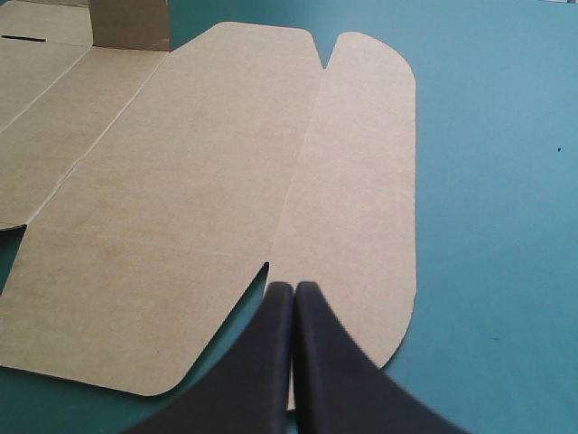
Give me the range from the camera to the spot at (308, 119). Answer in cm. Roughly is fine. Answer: 44 cm from the camera.
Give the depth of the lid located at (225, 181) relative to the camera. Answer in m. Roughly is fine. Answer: About 0.37 m from the camera.
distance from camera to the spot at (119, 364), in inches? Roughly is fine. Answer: The depth is 10 in.
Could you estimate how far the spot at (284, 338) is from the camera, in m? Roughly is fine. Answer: Close to 0.09 m.
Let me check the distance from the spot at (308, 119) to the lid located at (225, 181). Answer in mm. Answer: About 117 mm apart.
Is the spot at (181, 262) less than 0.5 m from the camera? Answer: yes
